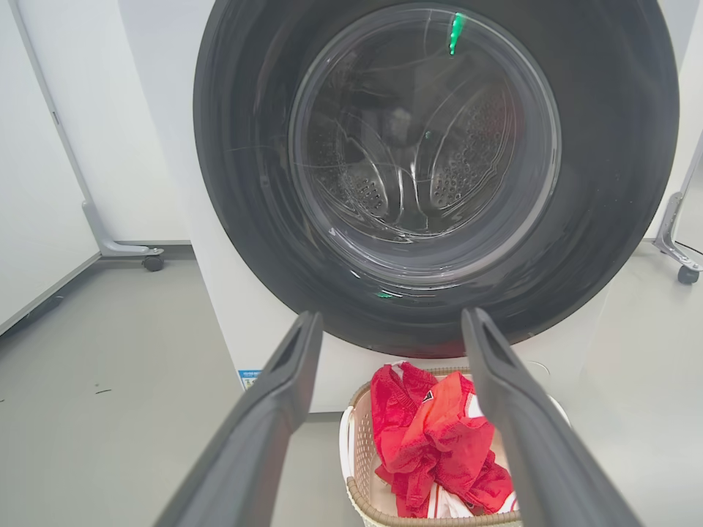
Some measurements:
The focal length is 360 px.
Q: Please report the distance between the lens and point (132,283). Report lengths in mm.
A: ~984 mm
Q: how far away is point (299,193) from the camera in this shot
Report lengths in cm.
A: ~43.9 cm
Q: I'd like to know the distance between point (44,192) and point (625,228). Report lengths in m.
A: ~1.190 m
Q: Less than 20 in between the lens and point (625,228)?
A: yes
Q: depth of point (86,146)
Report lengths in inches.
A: ~38.1 in
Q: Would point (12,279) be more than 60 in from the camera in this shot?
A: no
